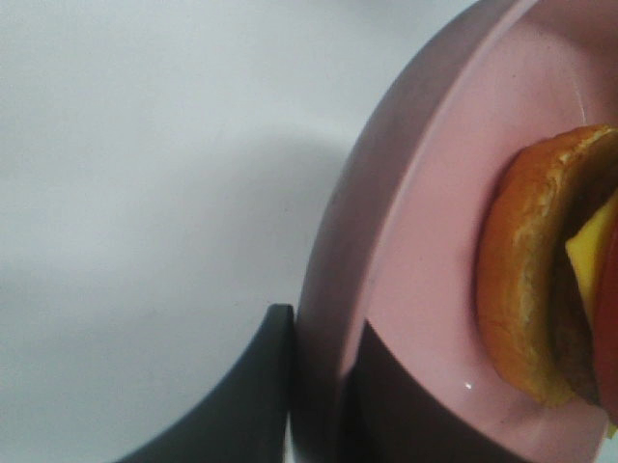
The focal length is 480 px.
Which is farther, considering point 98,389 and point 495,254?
point 98,389

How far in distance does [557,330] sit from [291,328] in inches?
3.78

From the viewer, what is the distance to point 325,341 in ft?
0.292

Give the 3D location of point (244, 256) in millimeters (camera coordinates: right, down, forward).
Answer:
(-39, 26, 289)

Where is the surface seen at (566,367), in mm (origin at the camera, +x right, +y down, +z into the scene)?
(80, 48, 151)

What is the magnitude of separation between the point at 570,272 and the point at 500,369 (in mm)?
40

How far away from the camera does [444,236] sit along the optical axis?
15.0 centimetres

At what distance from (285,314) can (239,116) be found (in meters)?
0.188

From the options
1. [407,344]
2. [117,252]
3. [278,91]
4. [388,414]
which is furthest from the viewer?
[278,91]

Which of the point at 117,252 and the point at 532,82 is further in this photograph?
the point at 117,252

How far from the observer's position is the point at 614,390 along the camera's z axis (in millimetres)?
125

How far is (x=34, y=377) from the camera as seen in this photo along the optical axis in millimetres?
226

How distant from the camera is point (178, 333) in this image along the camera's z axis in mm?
269

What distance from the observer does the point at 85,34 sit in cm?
22.1

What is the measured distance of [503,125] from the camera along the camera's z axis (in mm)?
155

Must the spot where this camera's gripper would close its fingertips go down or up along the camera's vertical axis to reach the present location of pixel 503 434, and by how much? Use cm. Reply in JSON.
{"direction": "down", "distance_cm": 4.7}

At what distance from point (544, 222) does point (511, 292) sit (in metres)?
0.024

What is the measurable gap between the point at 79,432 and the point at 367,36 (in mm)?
288

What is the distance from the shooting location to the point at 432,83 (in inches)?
3.75

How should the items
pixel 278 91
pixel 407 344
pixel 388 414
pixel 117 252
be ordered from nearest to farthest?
pixel 388 414
pixel 407 344
pixel 117 252
pixel 278 91

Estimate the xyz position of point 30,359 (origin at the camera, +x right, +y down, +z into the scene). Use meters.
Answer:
(-0.128, 0.068, 0.224)

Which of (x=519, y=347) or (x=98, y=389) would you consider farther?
(x=98, y=389)

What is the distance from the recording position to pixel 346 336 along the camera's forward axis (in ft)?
0.279

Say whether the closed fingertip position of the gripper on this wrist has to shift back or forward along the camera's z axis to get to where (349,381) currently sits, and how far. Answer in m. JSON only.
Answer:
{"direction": "back", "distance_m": 0.036}

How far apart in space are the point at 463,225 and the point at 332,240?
0.075m

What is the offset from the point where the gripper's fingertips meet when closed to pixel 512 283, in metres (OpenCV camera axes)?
(0.062, -0.010, 0.029)

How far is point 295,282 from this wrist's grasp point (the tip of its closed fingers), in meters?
0.196
